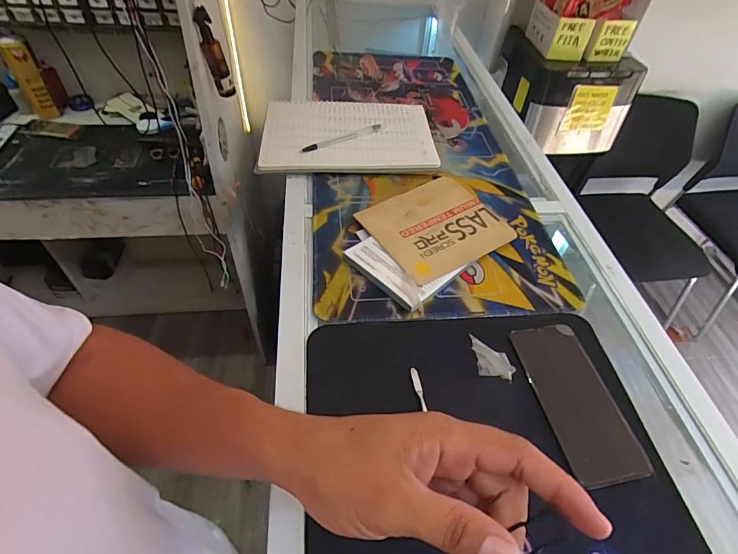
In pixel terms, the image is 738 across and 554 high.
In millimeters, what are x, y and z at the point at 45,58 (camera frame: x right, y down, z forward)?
(-916, -620, 1211)

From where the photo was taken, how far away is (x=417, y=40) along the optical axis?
1.12m

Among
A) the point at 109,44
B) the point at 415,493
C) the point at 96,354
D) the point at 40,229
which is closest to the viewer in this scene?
the point at 415,493

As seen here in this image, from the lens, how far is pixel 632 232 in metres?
1.46

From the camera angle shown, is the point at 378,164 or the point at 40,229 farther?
the point at 40,229

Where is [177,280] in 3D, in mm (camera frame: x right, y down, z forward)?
(-757, 16, 1664)

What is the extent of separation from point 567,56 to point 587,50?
0.05 meters

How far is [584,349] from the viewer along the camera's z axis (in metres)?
0.41

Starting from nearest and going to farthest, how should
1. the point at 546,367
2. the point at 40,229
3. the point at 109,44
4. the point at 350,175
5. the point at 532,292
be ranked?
the point at 546,367
the point at 532,292
the point at 350,175
the point at 40,229
the point at 109,44

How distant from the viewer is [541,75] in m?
1.06

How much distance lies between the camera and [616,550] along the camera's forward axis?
0.29 metres

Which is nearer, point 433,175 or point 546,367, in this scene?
point 546,367

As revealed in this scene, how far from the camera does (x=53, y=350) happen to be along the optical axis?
0.30 meters

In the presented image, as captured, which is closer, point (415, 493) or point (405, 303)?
point (415, 493)

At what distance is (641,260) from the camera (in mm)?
1433

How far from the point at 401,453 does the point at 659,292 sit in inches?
69.17

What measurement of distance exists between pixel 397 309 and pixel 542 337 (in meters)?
0.15

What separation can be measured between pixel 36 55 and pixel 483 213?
4.552 ft

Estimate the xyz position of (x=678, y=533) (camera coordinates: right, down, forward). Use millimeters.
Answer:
(234, 194, 301)

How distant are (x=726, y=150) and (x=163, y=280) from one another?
2.26 metres

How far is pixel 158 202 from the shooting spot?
3.322 feet

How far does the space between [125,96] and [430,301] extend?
124.0cm

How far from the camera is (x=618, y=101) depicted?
3.529 ft
